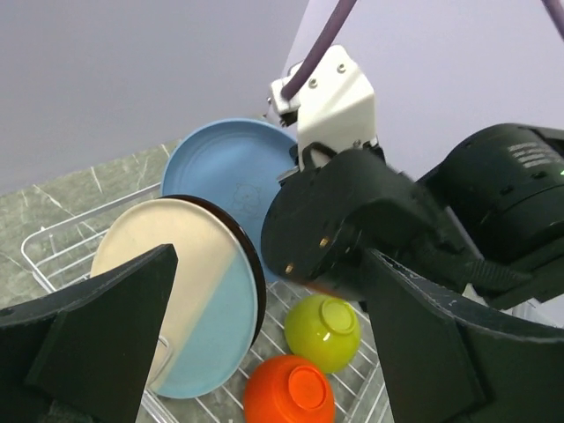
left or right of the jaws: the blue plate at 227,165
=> Left.
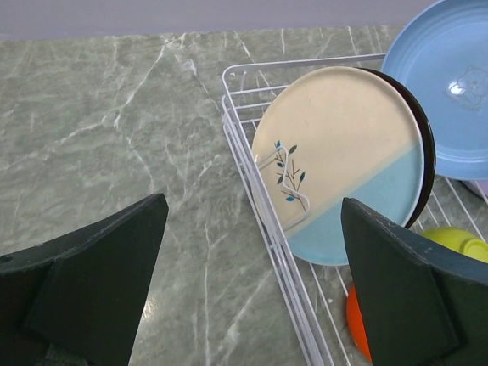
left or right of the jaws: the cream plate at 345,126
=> Right.
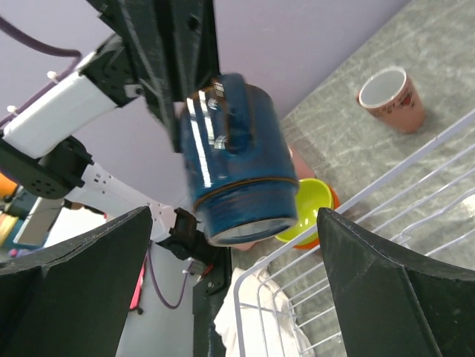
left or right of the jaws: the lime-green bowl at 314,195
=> Right.
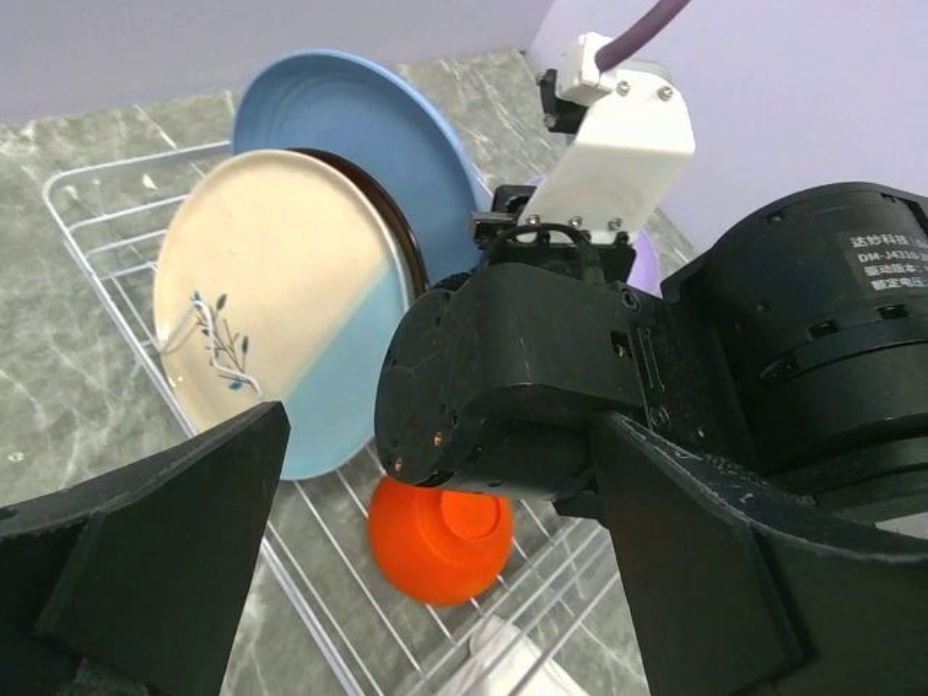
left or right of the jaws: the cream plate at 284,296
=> Left.
